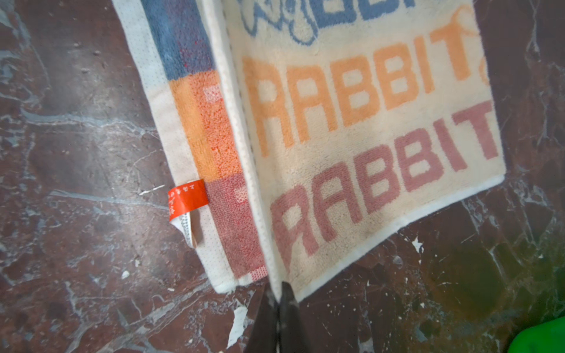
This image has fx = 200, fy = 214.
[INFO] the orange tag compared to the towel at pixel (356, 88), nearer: The orange tag
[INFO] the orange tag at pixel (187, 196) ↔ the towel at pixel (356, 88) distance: 137 millimetres
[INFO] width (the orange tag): 15 millimetres
